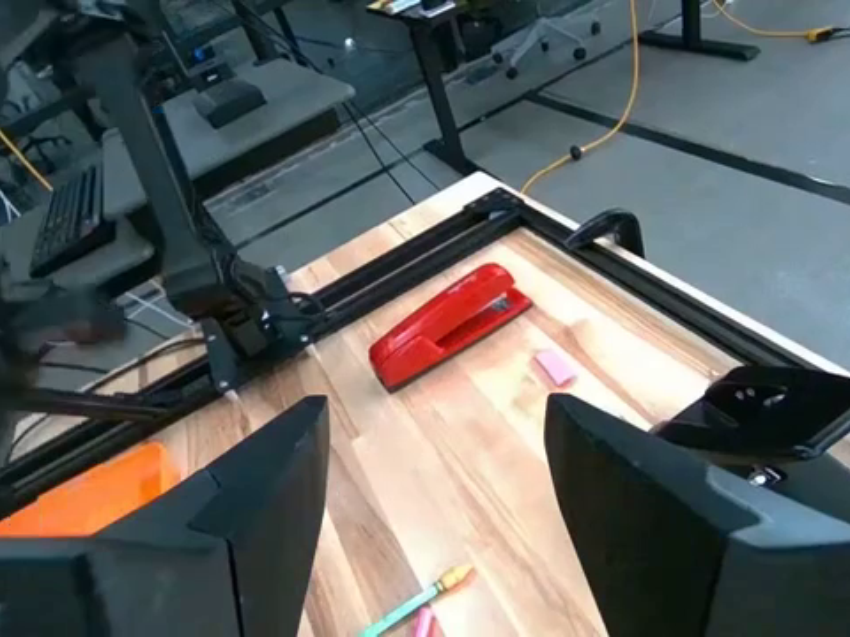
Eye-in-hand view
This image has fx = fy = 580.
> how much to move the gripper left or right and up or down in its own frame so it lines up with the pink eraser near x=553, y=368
Shift 0.140 metres to the right and 0.175 metres down.
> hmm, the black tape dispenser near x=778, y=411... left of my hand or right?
Going by the photo, right.
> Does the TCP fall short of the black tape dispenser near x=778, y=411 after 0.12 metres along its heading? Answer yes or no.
Yes.
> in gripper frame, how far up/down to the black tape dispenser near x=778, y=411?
It's 0.115 metres down.
